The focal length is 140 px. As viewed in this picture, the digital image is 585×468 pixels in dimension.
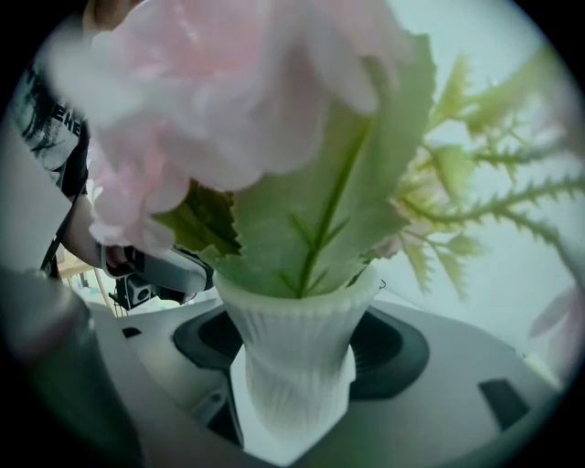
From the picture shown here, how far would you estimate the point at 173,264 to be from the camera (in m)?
0.09

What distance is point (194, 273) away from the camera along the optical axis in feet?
0.31

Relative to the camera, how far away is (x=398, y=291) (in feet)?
1.30

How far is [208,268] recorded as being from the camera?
0.10 meters

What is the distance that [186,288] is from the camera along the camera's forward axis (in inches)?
3.69

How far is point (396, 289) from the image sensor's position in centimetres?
41.0

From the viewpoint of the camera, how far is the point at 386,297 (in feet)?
1.34
